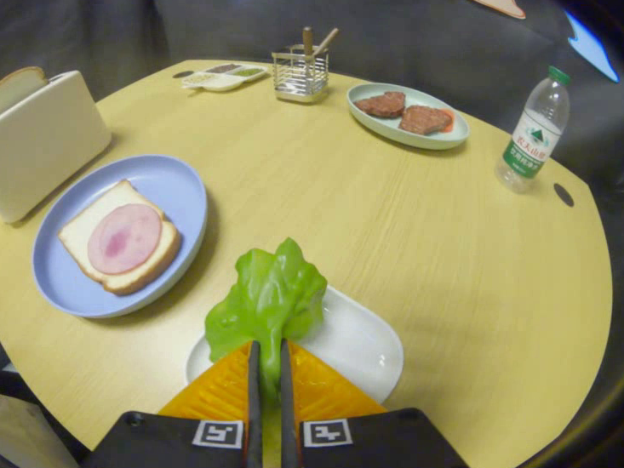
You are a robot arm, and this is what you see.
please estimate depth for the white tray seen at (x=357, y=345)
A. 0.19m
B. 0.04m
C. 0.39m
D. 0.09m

A

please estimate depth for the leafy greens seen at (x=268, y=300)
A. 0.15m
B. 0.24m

A

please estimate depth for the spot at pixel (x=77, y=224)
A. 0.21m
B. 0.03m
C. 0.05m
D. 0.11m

A

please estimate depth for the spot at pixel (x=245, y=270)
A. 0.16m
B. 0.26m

A

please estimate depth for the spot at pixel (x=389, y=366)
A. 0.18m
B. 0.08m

A

